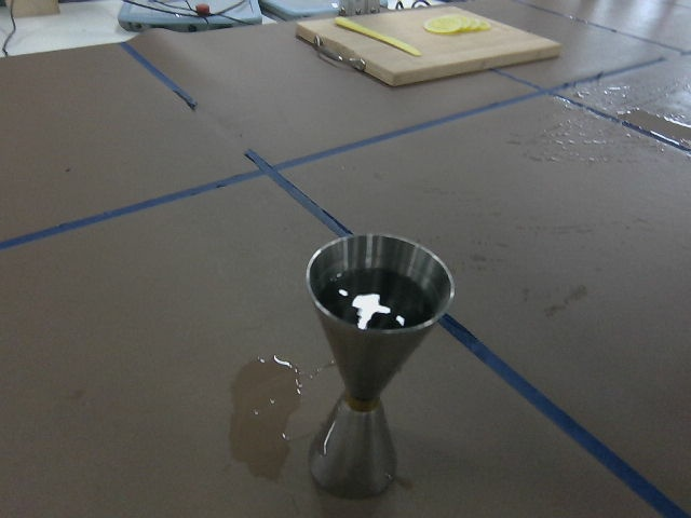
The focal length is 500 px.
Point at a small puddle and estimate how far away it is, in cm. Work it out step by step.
Pixel: (260, 414)
Opposite edges: (232, 409), (287, 421)
Span in the image = sqrt((287 - 232)^2 + (421 - 409)^2) = 56 px
Actual span ≈ 2.9 cm
Distance from the camera = focal length * actual span / span in the image = 500 * 2.9 / 56 = 25.9 cm
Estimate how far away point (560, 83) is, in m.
0.664
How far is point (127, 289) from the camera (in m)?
0.317
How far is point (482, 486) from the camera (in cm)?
23.4
